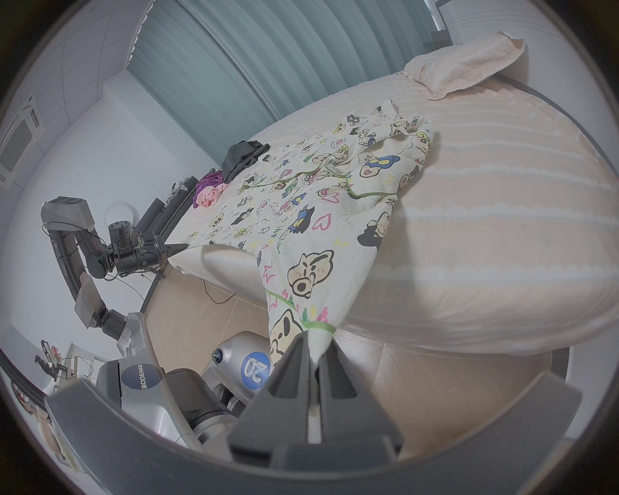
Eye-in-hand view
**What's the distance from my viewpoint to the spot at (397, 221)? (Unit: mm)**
186

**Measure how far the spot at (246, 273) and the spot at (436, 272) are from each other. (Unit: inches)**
12.1

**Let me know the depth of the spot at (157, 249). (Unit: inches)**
13.1

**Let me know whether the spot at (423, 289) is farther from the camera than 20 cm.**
No

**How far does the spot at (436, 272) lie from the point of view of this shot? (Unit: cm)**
13.8

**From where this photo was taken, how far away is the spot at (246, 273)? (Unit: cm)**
31.7

